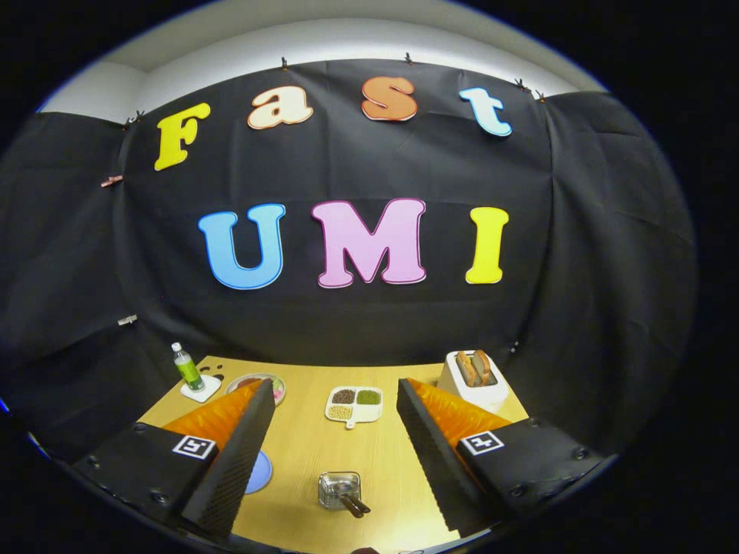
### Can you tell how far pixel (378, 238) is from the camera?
about 29.4 in

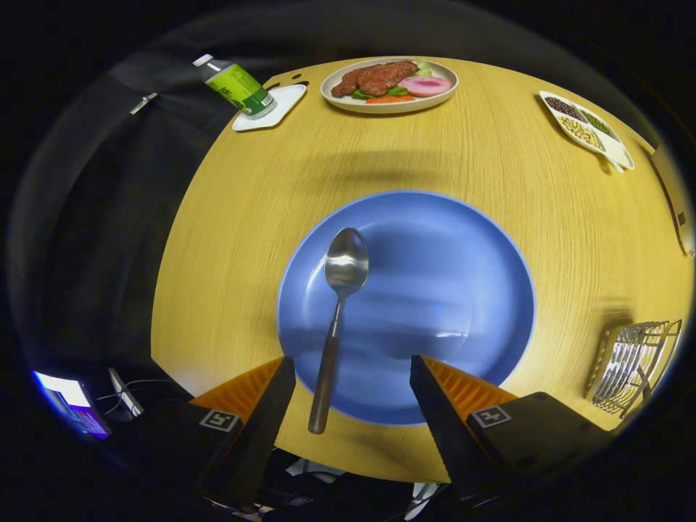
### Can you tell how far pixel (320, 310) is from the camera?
about 8.1 in

